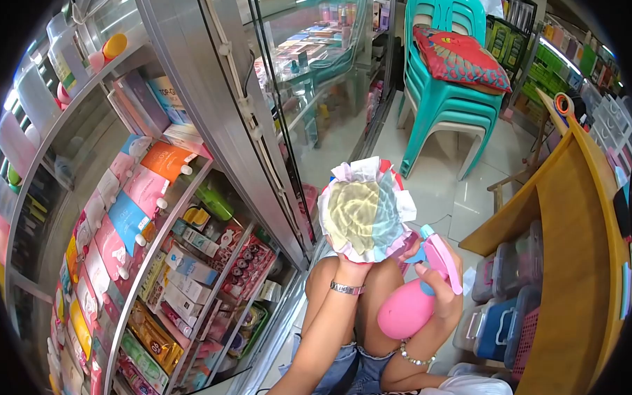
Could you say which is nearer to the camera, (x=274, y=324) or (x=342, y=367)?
(x=342, y=367)

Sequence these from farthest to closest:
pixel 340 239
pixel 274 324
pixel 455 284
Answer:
pixel 274 324 → pixel 340 239 → pixel 455 284

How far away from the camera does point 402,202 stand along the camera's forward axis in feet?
1.01

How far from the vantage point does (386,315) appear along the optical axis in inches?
11.03

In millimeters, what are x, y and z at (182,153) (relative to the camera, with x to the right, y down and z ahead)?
(-215, -72, 293)

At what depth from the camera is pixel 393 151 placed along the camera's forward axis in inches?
44.66

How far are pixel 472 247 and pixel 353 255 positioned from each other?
796 millimetres

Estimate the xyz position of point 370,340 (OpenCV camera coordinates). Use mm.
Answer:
(110, 293, 359)

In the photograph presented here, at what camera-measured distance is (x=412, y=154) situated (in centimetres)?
84.7

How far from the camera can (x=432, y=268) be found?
0.21 metres

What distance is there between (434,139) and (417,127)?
1.702ft

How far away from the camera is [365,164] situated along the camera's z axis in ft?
1.05

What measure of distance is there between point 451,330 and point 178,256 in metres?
0.43

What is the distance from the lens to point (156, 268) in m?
0.39

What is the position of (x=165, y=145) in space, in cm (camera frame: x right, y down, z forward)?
(-27.9, -9.8, 31.7)

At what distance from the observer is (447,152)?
3.543 ft

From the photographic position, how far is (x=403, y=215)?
308 millimetres

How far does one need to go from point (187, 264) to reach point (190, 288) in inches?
3.30

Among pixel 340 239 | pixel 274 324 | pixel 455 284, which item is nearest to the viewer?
pixel 455 284

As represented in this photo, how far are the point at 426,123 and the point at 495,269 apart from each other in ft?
2.02

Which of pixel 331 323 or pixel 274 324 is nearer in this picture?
pixel 331 323

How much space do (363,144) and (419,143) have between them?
358mm
